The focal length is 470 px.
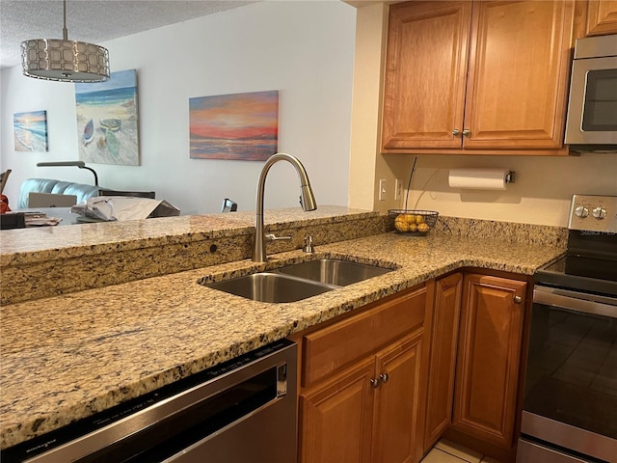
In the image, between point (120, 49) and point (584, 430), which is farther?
point (120, 49)

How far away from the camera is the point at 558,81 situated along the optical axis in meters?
2.05

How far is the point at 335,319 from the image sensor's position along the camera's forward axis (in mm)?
1369

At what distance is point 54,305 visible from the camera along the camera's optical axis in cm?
124

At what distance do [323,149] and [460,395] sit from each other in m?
2.03

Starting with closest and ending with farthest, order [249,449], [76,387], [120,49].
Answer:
[76,387], [249,449], [120,49]

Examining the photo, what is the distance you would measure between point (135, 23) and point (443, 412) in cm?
443

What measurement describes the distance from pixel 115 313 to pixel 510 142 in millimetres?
1857

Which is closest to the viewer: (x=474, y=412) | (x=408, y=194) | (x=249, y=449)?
(x=249, y=449)

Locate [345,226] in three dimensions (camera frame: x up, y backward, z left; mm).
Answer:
(27, -2396, -189)

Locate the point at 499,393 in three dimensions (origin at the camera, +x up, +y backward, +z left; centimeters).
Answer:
(-70, -203, -83)

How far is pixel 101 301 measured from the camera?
1287 mm

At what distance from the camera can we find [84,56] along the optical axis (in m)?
3.07

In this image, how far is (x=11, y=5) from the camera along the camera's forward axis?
13.5ft

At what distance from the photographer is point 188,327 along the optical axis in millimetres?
1117

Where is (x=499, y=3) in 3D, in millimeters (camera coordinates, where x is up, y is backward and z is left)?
(1055, -2172, -885)

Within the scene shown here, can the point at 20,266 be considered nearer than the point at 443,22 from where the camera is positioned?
Yes

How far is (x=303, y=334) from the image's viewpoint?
4.12 feet

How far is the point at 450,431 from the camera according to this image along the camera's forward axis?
222 centimetres

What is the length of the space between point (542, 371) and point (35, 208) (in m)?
3.87

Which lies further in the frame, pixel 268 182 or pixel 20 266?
pixel 268 182

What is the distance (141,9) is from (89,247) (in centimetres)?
352

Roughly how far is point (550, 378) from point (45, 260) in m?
1.82
